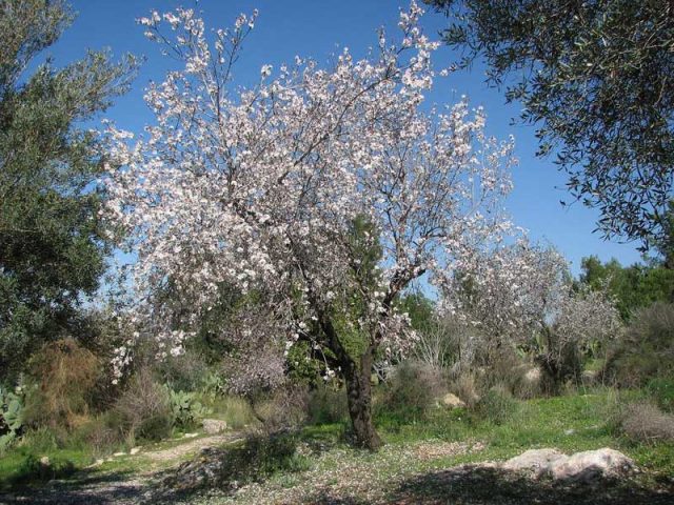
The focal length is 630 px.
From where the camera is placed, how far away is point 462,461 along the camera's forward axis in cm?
1014

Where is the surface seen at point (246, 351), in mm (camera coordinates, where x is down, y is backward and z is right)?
(1942, -12258, -1757)

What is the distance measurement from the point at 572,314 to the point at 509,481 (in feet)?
52.7

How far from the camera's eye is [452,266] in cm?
1134

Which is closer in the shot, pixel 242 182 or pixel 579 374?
pixel 242 182

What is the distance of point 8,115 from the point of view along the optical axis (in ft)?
26.5

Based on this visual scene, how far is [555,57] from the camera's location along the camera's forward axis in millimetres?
5805

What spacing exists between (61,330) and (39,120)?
2.99m

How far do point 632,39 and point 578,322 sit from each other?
770 inches

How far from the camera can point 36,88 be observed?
27.6 ft

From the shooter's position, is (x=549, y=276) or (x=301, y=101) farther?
(x=549, y=276)

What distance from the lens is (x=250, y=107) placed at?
9.64 metres

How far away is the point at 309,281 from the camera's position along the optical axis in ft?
33.2

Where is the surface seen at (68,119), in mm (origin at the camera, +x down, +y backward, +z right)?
(-1789, -8438, -3600)

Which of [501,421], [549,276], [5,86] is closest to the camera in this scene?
[5,86]

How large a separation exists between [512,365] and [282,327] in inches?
434

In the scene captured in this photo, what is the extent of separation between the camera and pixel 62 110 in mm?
8273

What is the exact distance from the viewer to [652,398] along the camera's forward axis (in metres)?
11.8

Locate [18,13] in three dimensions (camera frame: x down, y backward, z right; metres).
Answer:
(-3.20, -8.40, -4.26)

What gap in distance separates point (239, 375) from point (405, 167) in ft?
26.7

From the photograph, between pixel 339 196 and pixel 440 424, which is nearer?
pixel 339 196

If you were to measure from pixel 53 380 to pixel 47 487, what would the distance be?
237 inches

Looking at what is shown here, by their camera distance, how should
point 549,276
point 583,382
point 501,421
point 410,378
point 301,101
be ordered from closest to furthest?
point 301,101
point 501,421
point 410,378
point 583,382
point 549,276
